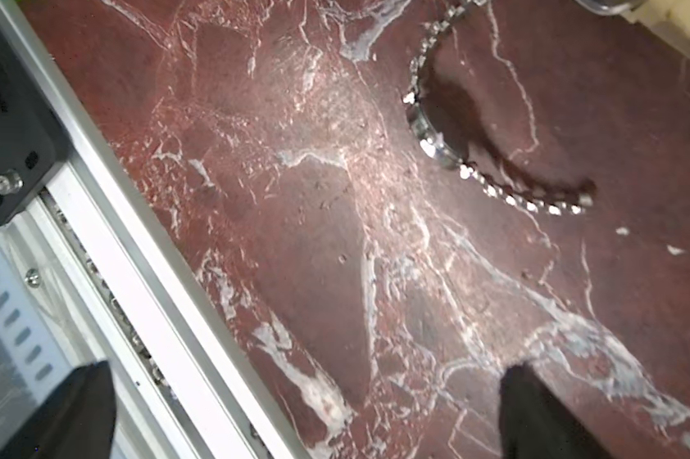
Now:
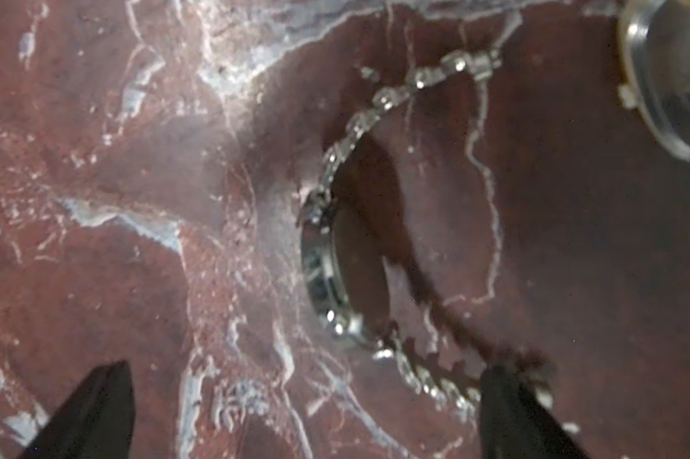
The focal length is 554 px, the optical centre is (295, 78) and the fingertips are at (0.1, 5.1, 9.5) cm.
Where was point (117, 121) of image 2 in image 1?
[302, 94]
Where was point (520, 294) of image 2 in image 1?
[554, 137]
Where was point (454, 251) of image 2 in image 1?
[505, 120]
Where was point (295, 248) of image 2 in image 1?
[412, 143]
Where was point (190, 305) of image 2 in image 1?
[357, 204]
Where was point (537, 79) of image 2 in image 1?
[518, 1]
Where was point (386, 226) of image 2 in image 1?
[462, 115]
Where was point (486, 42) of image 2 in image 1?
out of view
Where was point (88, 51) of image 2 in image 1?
[283, 59]
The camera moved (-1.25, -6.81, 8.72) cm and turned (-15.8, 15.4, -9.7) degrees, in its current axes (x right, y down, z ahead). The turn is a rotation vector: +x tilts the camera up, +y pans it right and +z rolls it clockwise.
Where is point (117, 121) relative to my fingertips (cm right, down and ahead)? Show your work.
Match in image 1: (302, 94)
Lens distortion: small
Without the rotation = (302, 94) rotated by (15.8, -15.4, 9.7) degrees = (158, -76)
Parallax in y = -76 - 121 = -197 px
Pixels from centre = -76 - 78 = -154 px
Depth = (focal length * move down - pixels from centre * move ahead) / parallax = (554 * (-6.81) - (-154) * 8.72) / (-197) = (-3772.74 - (-1342.88)) / (-197) = -2429.86 / (-197) = 12.3 cm
Right of the camera = (x - centre x) * depth / focal length = (117 - 295) * 12.3 / 554 = -4.0 cm
Down from the camera = (y - centre y) * depth / focal length = (121 - 78) * 12.3 / 554 = 1.0 cm
Offset = (right, down, depth) - fingertips = (-4.0, 1.0, 12.3) - (0.1, 5.1, 9.5) = (-4.1, -4.1, 2.8) cm
If I closed now, would that point be between the fingertips? no
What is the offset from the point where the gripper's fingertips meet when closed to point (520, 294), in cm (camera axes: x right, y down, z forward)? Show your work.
Match in image 1: (554, 137)
Lens distortion: small
Without the rotation = (554, 137) rotated by (15.8, -15.4, 9.7) degrees = (389, 12)
Parallax in y = 12 - 294 = -282 px
Pixels from centre = 12 - 78 = -66 px
Depth = (focal length * move down - pixels from centre * move ahead) / parallax = (554 * (-6.81) - (-66) * 8.72) / (-282) = (-3772.74 - (-575.52)) / (-282) = -3197.22 / (-282) = 11.3 cm
Right of the camera: about 4.6 cm
Down from the camera: about 4.1 cm
Offset = (right, down, depth) - fingertips = (4.6, 4.1, 11.3) - (0.1, 5.1, 9.5) = (4.5, -1.0, 1.8) cm
If I closed now, would that point be between the fingertips? no
